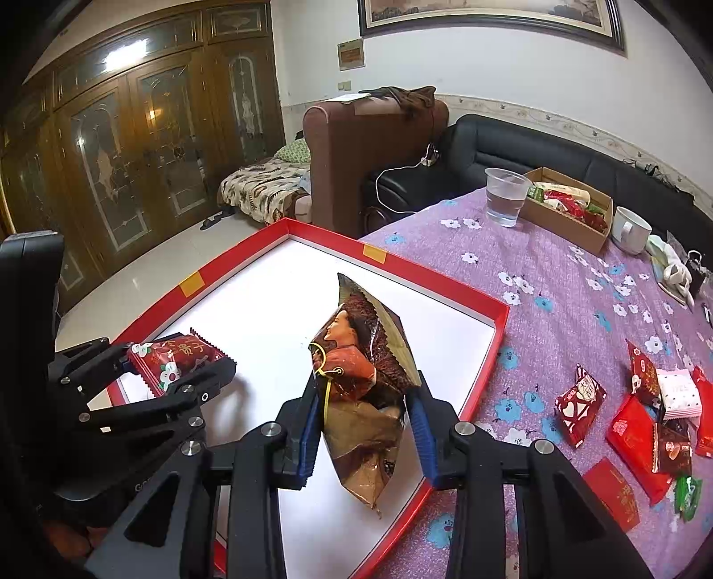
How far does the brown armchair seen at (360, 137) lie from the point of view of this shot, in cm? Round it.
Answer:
112 centimeters or so.
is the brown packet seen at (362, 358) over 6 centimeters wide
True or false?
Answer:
false
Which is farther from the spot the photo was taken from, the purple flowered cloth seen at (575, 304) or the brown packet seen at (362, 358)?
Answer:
Probably the purple flowered cloth.
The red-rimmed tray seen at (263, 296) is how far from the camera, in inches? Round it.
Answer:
Approximately 10 inches.
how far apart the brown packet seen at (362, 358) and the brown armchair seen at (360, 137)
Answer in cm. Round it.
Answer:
Best guess: 130 centimeters.
